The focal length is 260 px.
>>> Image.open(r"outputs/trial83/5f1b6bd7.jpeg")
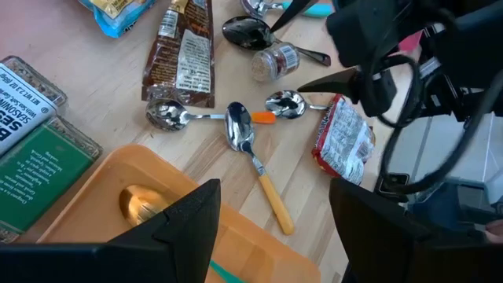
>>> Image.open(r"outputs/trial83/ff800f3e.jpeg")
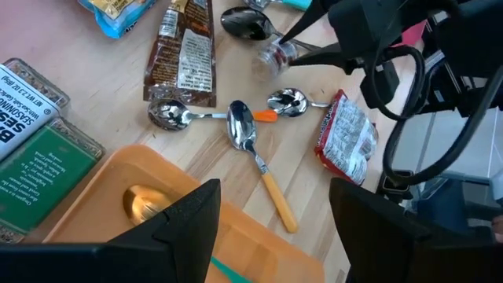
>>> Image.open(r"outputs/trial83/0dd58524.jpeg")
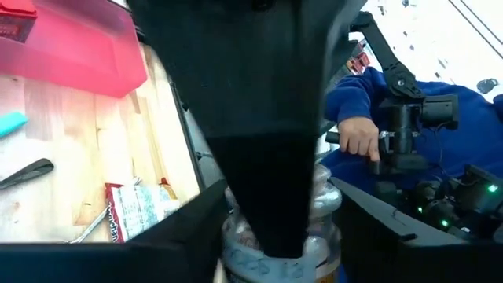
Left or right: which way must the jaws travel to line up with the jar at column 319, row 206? right
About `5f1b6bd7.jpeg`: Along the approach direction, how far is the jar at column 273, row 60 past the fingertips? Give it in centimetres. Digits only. 22.9
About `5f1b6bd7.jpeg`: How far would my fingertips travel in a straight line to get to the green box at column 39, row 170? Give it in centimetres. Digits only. 16.8
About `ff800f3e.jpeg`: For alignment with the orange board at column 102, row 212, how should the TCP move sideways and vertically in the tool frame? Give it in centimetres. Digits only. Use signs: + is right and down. -14.6, 8.0
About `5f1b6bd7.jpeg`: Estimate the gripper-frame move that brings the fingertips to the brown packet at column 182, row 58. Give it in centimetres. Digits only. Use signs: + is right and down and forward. -8.7, -4.9, 18.9
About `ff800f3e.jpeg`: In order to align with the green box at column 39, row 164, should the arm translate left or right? left
